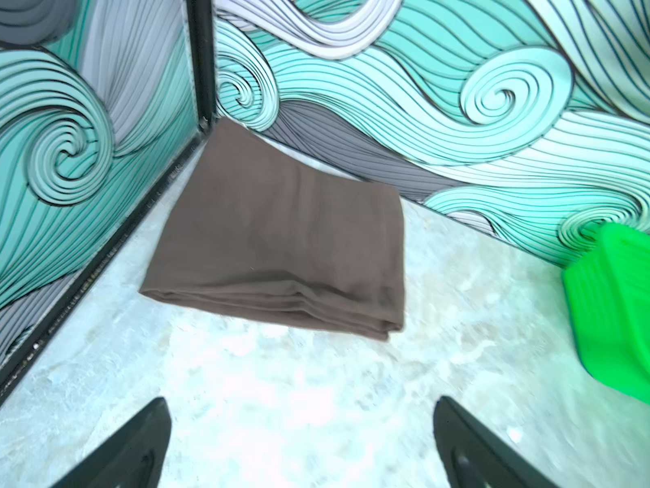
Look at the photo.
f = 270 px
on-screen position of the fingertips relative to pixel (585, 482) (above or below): Above.
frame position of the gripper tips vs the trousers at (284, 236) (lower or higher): Lower.
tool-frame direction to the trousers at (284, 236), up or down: Down.
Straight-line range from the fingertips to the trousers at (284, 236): 28.5 centimeters.
